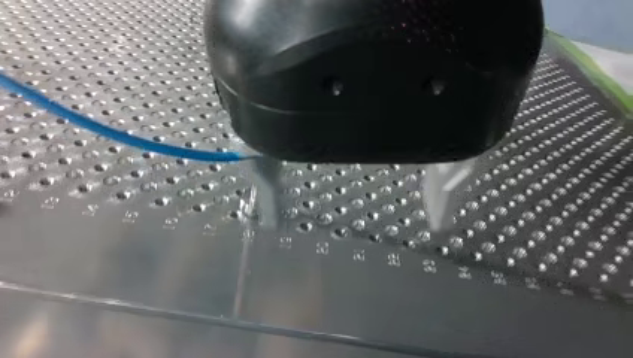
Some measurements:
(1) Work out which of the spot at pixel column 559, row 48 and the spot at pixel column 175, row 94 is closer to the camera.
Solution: The spot at pixel column 175, row 94.
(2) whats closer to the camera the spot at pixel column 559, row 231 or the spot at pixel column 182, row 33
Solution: The spot at pixel column 559, row 231.
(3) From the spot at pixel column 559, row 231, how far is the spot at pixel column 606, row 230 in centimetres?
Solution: 4.5 cm.
